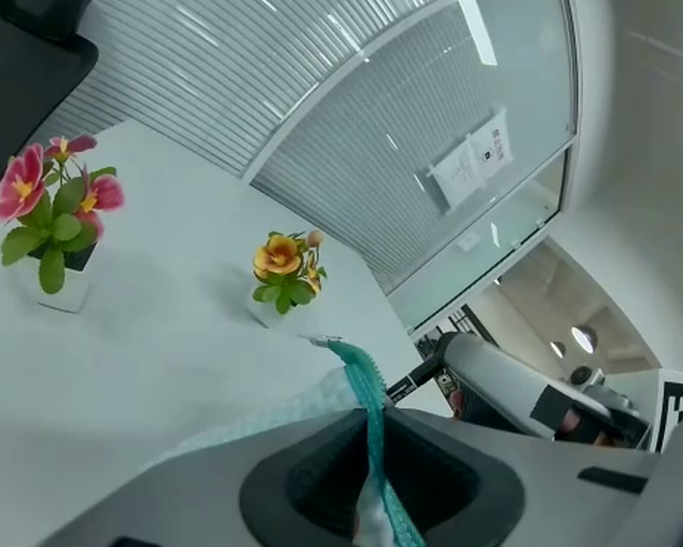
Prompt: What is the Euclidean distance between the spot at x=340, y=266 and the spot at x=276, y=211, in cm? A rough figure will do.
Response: 27 cm.

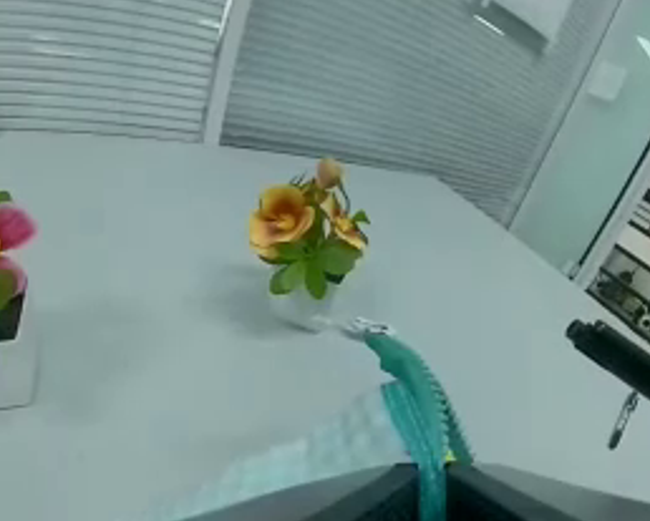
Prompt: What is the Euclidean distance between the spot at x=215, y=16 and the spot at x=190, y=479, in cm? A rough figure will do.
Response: 74 cm.

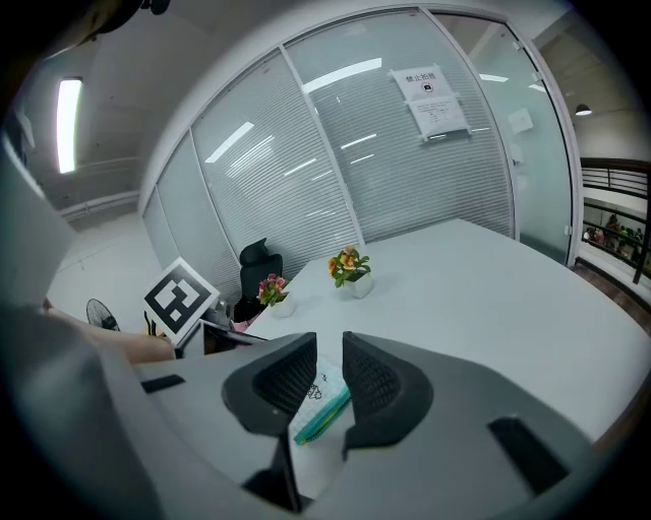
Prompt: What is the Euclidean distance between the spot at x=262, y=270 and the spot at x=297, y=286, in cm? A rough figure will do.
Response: 42 cm.

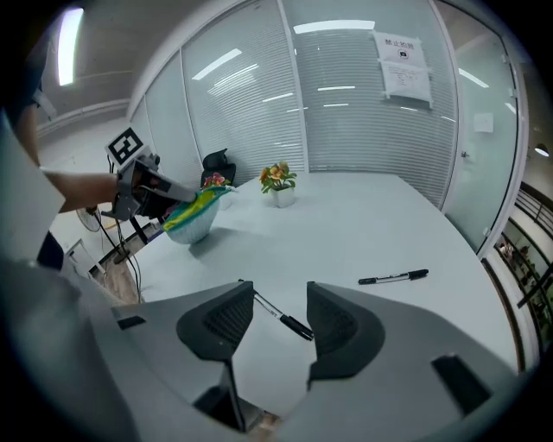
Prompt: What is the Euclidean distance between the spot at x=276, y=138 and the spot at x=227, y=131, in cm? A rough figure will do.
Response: 45 cm.

